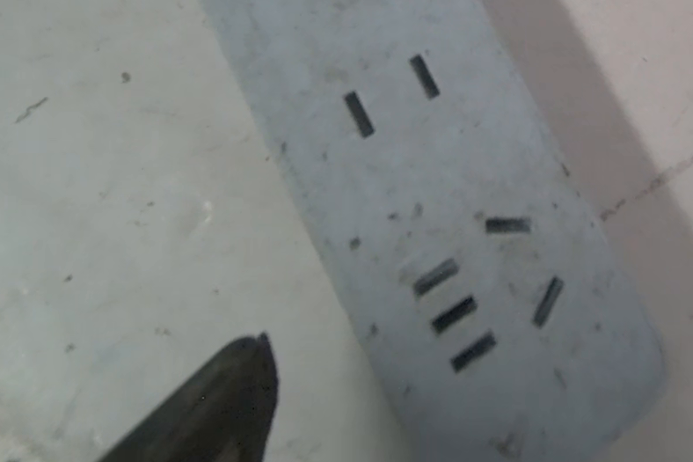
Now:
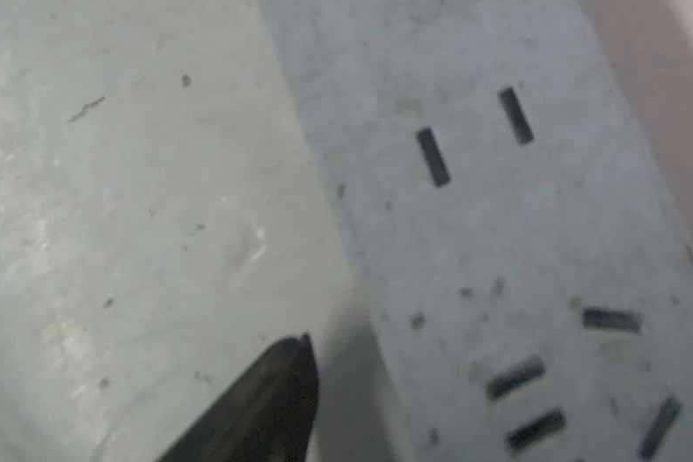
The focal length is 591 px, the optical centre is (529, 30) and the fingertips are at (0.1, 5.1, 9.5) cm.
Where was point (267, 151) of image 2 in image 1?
[208, 133]
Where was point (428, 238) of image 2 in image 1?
[359, 178]
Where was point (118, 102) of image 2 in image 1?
[61, 101]
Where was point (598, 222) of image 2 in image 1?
[493, 152]
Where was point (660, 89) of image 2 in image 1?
[545, 53]
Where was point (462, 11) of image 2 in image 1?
out of view
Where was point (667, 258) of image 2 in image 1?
[548, 174]
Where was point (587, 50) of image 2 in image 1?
[478, 21]
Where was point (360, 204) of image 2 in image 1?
[300, 157]
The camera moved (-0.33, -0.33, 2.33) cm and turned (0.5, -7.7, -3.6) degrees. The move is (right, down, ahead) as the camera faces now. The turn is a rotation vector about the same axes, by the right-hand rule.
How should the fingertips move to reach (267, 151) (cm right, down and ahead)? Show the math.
In image 1: (208, 133)
Lens distortion: small
With the camera's turn undone = (208, 133) rotated by (-0.5, 7.7, 3.6) degrees = (299, 115)
Disparity in y = 115 − 151 = -36 px
Pixels from centre = 115 − 30 = 85 px
Depth = (focal length × move down − pixels from centre × move ahead) / disparity = (591 × (-0.33) − 85 × 2.33) / (-36) = (-195.03 − 198.05) / (-36) = -393.08 / (-36) = 10.9 cm
Right of the camera = (x − centre x) × depth / focal length = (267 − 529) × 10.9 / 591 = -4.8 cm
Down from the camera = (y − centre y) × depth / focal length = (151 − 30) × 10.9 / 591 = 2.2 cm
Offset = (right, down, depth) − fingertips = (-4.8, 2.2, 10.9) − (0.1, 5.1, 9.5) = (-4.9, -2.9, 1.4) cm
Would the fingertips close on that exact spot? no
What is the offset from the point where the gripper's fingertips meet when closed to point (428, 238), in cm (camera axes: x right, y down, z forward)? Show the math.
In image 1: (359, 178)
Lens distortion: small
With the camera's turn undone = (359, 178) rotated by (-0.5, 7.7, 3.6) degrees = (433, 171)
Disparity in y = 171 − 238 = -67 px
Pixels from centre = 171 − 30 = 141 px
Depth = (focal length × move down − pixels from centre × move ahead) / disparity = (591 × (-0.33) − 141 × 2.33) / (-67) = (-195.03 − 328.53) / (-67) = -523.56 / (-67) = 7.8 cm
Right of the camera ≈ -1.3 cm
Down from the camera ≈ 2.6 cm
Offset = (right, down, depth) − fingertips = (-1.3, 2.6, 7.8) − (0.1, 5.1, 9.5) = (-1.4, -2.5, -1.7) cm
Would the fingertips close on that exact spot? no
